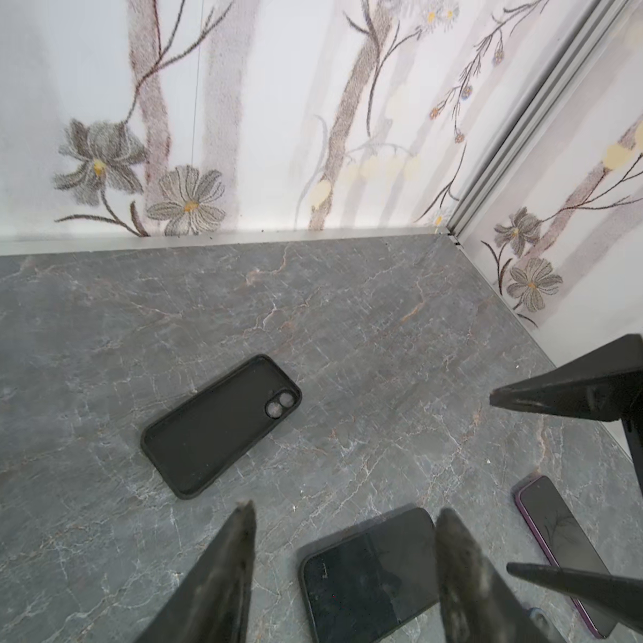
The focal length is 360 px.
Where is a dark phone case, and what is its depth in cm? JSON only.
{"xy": [278, 382], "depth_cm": 40.8}
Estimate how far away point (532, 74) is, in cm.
64.9
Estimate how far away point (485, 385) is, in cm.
54.9
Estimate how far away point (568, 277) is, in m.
0.696
